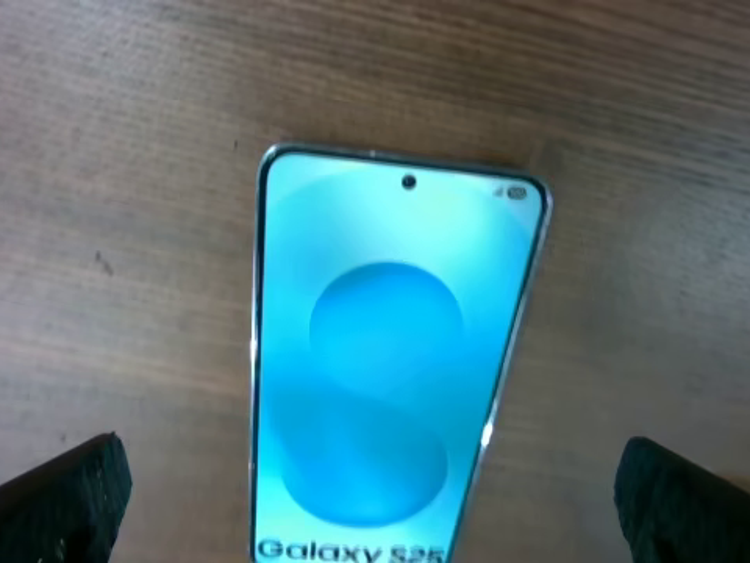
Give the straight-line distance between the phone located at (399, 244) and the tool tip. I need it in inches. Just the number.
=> 2.2
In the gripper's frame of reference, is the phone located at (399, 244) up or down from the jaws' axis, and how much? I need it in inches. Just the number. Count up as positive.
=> 1.0
